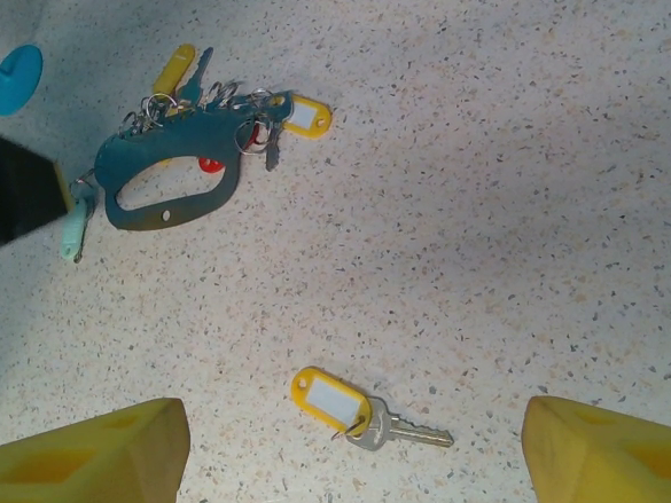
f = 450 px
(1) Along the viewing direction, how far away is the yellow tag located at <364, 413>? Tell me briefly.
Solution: The range from the camera to the yellow tag located at <364, 413> is 22.6 cm.
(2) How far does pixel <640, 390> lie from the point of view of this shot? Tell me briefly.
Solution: Pixel <640, 390> has a depth from the camera of 18.2 cm.
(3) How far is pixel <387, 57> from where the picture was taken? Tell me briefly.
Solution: Pixel <387, 57> is at a depth of 27.2 cm.
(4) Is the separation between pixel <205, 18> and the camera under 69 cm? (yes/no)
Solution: yes
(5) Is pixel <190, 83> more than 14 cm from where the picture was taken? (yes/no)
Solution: yes
